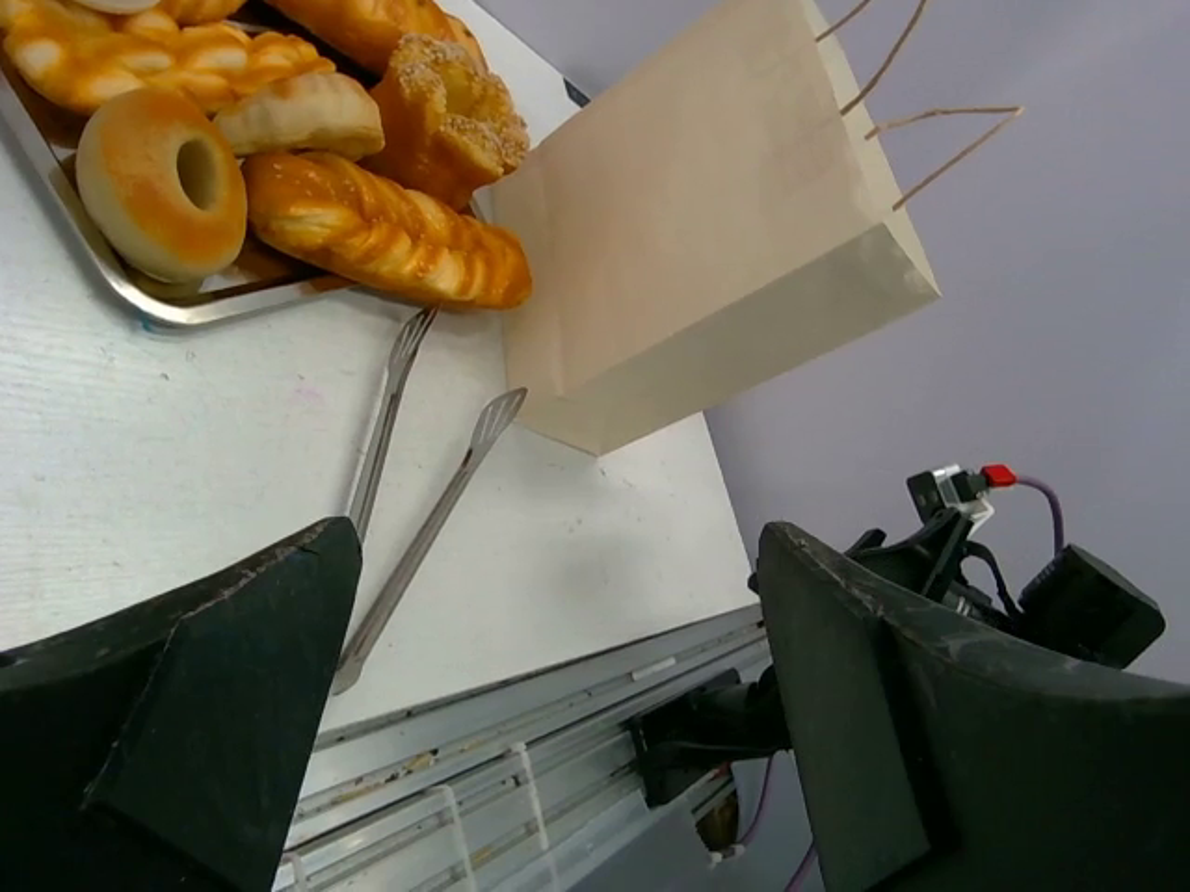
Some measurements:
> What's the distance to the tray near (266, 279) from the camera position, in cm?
I'd say 43.6 centimetres.
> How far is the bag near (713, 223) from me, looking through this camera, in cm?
Depth: 49.1 centimetres.
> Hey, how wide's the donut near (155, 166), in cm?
About 8.1 centimetres across.
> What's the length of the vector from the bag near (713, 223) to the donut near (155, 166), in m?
Roughly 0.328 metres in a straight line.
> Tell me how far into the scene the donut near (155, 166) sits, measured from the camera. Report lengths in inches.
The donut near (155, 166) sits about 13.7 inches away.
